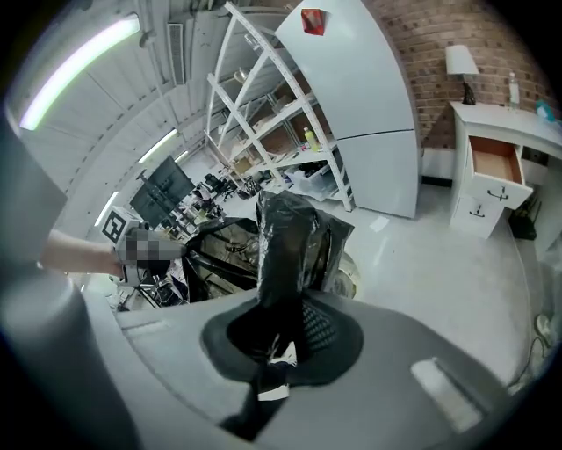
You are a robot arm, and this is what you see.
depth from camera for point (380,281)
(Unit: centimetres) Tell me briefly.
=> About 69.0 cm from the camera.
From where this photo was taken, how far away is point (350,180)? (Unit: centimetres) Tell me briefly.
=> 100.8 cm or so.
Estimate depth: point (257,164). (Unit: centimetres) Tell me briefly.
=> Roughly 248.4 cm from the viewpoint.
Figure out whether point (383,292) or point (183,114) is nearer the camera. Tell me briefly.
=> Point (383,292) is in front.
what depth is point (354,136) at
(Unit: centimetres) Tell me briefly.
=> It's 71.2 cm away.
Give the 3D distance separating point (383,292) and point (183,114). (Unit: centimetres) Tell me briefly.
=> That's roughly 529.8 cm.
